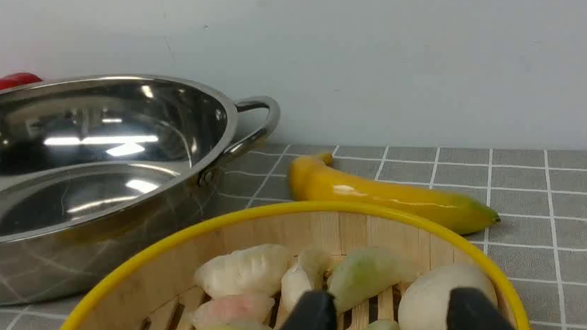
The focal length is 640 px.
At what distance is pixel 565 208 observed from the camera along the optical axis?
0.469 meters

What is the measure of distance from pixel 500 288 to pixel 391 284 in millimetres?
84

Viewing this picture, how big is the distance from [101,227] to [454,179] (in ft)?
0.920

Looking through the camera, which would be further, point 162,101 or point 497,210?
point 162,101

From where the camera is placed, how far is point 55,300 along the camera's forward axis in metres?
0.443

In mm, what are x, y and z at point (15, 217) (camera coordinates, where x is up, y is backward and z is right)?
(-43, -555, -225)

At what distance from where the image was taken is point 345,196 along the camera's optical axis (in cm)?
47.0

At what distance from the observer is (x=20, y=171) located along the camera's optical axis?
0.598 meters

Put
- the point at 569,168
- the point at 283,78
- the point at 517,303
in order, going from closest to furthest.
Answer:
the point at 517,303
the point at 569,168
the point at 283,78

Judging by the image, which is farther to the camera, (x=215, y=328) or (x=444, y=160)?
(x=444, y=160)

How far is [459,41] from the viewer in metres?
0.537

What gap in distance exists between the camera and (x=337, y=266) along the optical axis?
15.22 inches

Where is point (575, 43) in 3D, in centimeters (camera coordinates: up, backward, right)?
(10.1, -51.2, 23.5)

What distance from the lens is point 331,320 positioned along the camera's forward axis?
0.104 meters

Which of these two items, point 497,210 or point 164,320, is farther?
point 497,210

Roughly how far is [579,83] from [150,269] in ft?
1.247

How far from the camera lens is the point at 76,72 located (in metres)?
0.642

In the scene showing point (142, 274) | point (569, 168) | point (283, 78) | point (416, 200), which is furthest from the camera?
point (283, 78)

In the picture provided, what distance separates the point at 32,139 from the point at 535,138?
1.480 ft

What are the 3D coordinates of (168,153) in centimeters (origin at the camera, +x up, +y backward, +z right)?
(1.1, -59.0, -11.1)

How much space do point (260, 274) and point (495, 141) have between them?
0.952 ft

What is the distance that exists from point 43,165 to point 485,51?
1.323 ft

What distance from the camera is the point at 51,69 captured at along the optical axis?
64.7cm
